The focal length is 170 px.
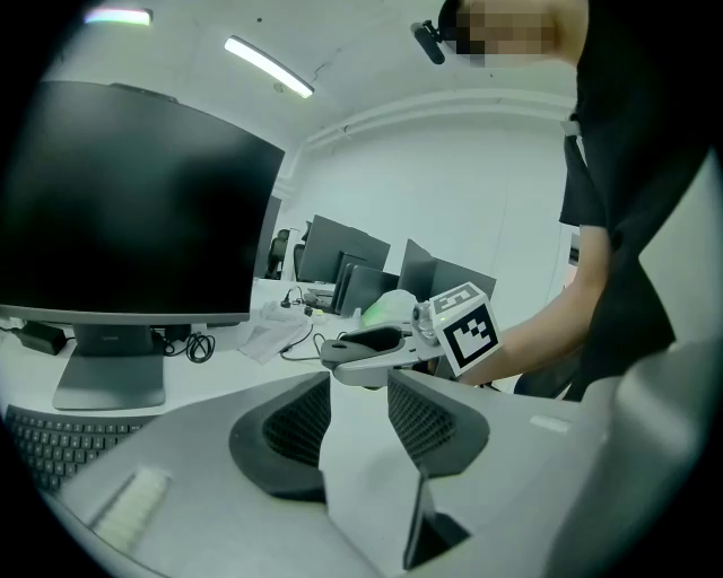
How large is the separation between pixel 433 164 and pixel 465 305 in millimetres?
2062

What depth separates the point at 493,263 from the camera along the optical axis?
120.0 centimetres

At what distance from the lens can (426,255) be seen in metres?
0.974

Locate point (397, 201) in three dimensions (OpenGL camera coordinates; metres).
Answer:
(0.407, 0.992, -1.787)

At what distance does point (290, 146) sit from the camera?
7.639ft

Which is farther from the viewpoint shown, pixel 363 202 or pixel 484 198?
pixel 363 202

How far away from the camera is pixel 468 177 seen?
4.323 feet

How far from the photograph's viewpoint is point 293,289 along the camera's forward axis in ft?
3.258

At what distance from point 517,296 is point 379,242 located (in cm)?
117.7

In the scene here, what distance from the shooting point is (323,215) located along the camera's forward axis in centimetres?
253.8

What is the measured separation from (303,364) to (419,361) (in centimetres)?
32.3

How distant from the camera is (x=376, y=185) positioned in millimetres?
1969

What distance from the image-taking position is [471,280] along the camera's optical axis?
1.183 meters

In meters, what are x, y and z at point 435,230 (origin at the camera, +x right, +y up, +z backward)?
(0.715, 0.560, -1.520)

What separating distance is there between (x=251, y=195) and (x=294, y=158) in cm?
325.7

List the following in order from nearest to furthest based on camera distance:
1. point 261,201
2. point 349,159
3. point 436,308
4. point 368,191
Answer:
point 436,308 < point 261,201 < point 368,191 < point 349,159

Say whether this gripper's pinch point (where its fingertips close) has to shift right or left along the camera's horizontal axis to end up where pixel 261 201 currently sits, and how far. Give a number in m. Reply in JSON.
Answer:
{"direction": "left", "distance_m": 0.178}

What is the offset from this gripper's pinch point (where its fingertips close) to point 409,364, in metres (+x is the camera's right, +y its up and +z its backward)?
(0.042, -0.026, -0.056)

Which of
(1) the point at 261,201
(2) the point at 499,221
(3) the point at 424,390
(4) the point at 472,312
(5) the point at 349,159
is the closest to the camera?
(3) the point at 424,390

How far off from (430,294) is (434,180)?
1.237m

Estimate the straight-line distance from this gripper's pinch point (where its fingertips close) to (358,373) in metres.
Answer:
0.074

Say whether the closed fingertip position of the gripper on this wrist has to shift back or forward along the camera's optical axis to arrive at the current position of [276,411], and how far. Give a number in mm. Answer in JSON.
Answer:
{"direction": "back", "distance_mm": 49}

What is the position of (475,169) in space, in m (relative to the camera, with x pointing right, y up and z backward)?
(1.105, 1.158, -1.273)

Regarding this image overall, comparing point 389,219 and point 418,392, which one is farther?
point 389,219

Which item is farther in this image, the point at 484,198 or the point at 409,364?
the point at 484,198

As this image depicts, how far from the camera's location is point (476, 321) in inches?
5.81

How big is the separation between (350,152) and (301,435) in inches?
125.64
